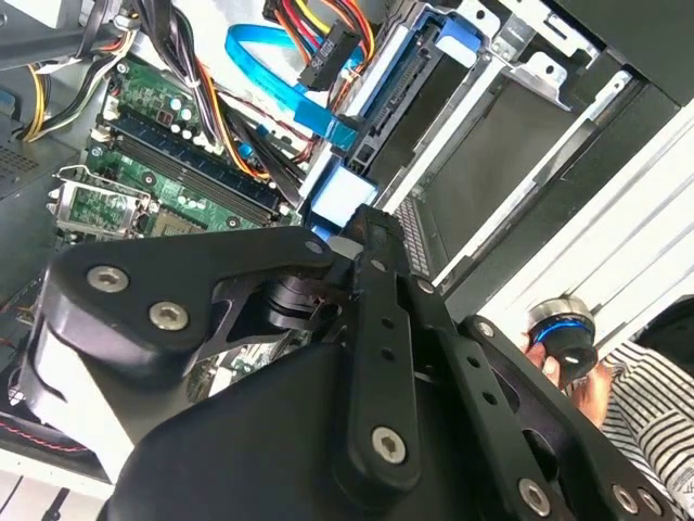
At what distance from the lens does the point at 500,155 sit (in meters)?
0.259

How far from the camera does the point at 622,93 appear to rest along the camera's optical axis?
0.163m

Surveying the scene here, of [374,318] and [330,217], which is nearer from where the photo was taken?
[374,318]

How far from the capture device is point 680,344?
730mm

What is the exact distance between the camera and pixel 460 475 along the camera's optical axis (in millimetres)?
73

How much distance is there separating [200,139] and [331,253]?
0.793ft

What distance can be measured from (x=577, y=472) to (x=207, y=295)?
8.1cm

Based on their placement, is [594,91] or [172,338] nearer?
[172,338]

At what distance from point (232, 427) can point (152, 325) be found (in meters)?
0.020

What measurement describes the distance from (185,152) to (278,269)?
0.257m

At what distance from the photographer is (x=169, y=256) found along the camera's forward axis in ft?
0.272

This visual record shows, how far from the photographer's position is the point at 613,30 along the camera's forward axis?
0.147 metres

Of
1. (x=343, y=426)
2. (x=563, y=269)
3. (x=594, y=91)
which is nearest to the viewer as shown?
(x=343, y=426)

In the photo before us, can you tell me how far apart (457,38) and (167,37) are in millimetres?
163

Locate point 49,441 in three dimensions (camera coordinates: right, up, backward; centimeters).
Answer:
(-20.7, -12.8, -29.7)

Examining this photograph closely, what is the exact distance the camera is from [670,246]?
1.281ft

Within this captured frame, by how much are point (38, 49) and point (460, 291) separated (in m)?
0.240

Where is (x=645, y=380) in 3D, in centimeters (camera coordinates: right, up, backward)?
(50.6, -20.5, -71.5)

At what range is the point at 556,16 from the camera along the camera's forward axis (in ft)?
0.492

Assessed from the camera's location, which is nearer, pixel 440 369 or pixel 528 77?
pixel 440 369

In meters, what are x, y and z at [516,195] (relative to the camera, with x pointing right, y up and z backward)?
(0.075, 0.027, -0.189)

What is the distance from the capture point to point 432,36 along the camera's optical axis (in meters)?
0.169

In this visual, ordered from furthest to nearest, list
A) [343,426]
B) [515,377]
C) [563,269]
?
[563,269]
[515,377]
[343,426]
